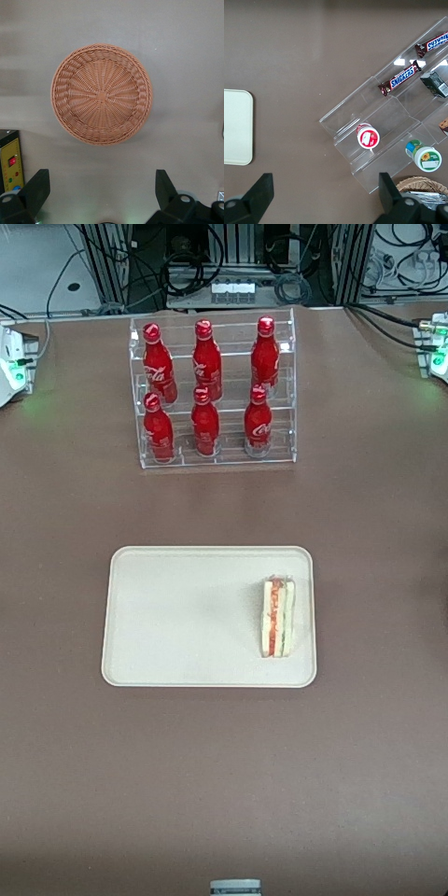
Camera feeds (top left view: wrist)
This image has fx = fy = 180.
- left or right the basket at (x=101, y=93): left
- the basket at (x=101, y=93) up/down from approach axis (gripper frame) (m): 0.050 up
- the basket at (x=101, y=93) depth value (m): 0.560
